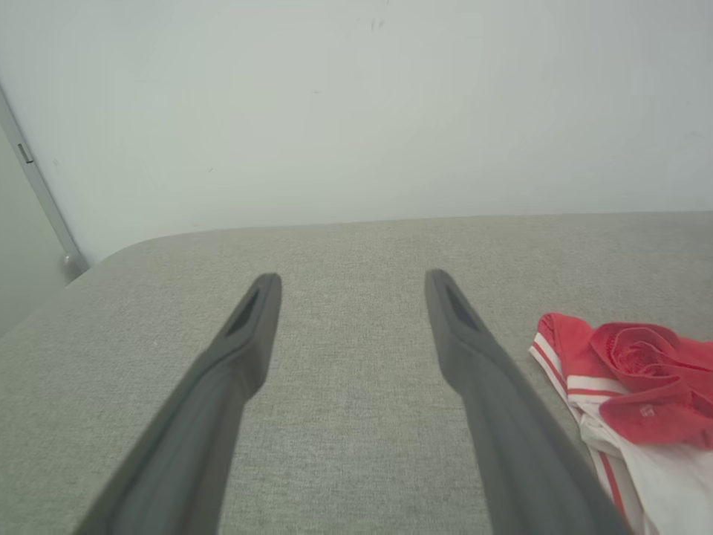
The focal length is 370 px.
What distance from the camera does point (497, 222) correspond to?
46.0 cm

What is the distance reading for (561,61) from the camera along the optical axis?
1.769ft

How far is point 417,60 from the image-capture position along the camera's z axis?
1.833 ft

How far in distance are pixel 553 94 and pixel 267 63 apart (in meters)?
0.472

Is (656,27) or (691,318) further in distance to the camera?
(656,27)

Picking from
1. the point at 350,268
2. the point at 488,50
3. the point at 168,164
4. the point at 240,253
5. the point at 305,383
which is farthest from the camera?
the point at 168,164

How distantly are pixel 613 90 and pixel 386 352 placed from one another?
0.600 meters

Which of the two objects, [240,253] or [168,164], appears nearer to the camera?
[240,253]

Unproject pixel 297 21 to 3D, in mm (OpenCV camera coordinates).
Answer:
(-92, -385, 548)

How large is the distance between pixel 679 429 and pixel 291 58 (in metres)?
0.642

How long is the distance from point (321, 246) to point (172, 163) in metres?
0.424

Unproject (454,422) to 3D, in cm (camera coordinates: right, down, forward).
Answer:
(6.1, 9.6, 22.4)

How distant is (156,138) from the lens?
66.2 cm

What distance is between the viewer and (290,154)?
2.144ft

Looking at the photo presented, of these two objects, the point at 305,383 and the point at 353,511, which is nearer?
the point at 353,511

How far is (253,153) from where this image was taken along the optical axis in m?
0.659

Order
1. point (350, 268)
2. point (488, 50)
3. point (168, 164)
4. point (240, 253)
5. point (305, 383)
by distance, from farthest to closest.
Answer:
point (168, 164) → point (488, 50) → point (240, 253) → point (350, 268) → point (305, 383)

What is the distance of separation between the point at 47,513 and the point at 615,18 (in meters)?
0.827

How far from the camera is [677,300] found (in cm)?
29.1

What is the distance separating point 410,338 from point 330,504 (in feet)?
0.422

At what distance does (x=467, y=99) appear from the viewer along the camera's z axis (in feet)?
1.902

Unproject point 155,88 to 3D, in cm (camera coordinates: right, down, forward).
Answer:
(-34.6, -31.0, 61.5)

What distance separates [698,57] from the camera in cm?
51.5
